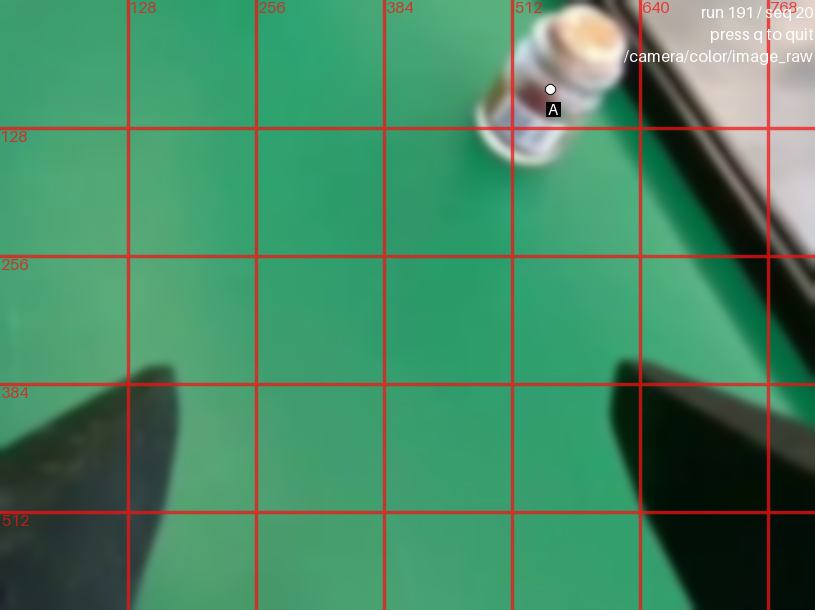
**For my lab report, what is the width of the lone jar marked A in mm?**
39

